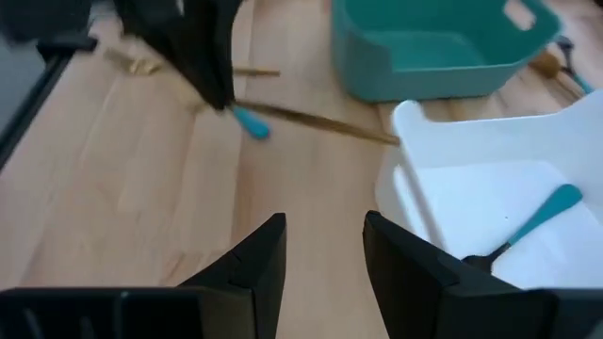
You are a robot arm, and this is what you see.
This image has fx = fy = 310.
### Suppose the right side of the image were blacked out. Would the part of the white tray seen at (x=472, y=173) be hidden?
Yes.

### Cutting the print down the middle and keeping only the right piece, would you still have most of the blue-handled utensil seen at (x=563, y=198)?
Yes.

